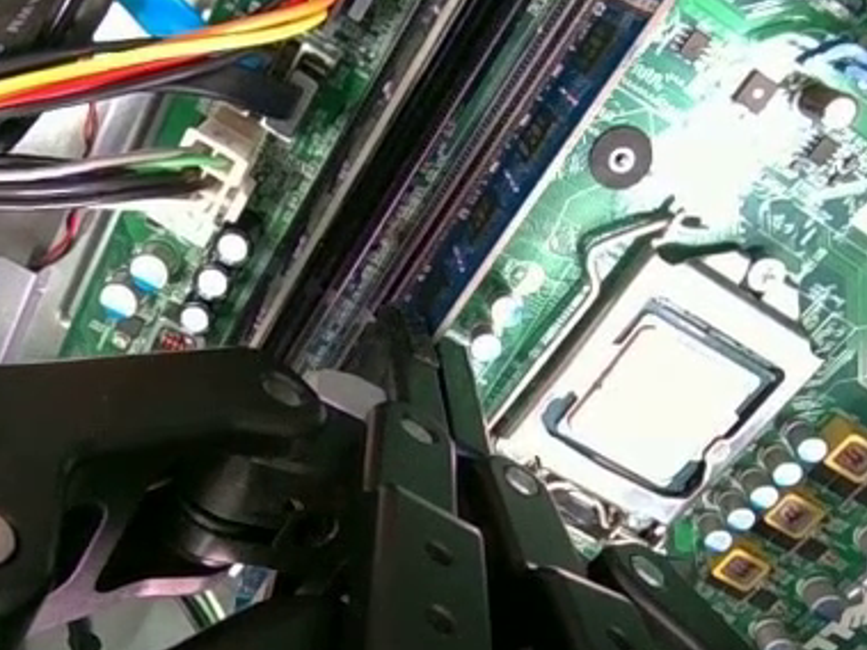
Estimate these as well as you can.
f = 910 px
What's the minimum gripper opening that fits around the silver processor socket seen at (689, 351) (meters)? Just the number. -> 0.062
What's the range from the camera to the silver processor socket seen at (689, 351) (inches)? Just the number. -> 7.4
